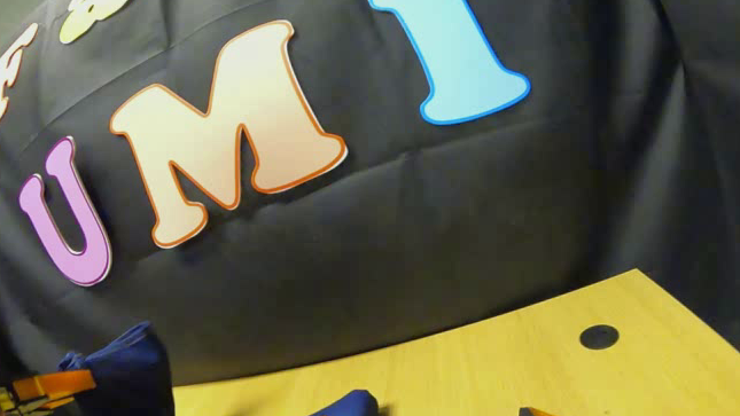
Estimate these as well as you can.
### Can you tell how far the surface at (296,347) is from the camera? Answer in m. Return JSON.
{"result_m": 0.690}

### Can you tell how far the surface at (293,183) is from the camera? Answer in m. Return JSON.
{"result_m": 0.614}

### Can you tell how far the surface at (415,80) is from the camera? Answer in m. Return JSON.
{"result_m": 0.568}

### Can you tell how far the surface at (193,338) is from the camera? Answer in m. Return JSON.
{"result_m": 0.700}

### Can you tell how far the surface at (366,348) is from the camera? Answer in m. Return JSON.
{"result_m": 0.684}

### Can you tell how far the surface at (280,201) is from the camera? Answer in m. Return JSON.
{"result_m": 0.625}

